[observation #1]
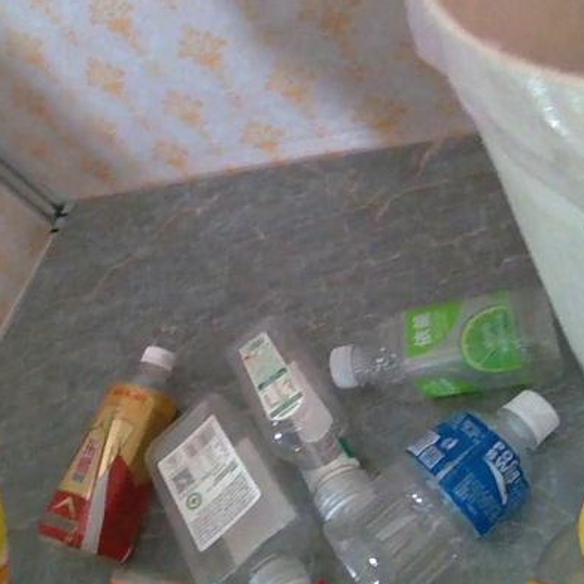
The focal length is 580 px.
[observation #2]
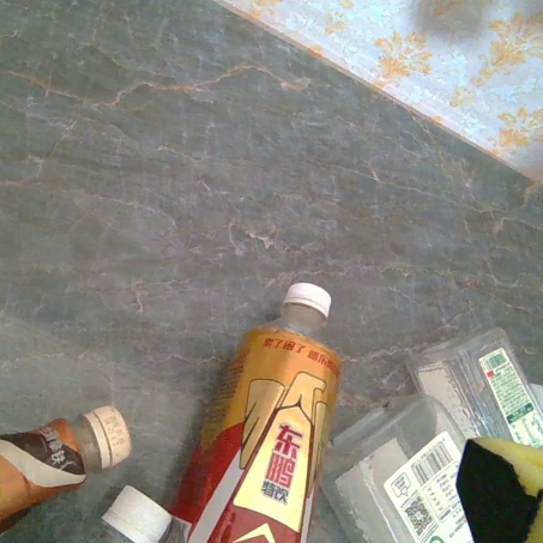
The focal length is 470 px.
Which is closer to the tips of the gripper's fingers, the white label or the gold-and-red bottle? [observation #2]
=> gold-and-red bottle
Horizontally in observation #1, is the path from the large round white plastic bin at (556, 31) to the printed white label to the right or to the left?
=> left
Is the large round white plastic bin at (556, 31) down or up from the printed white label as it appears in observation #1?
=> up
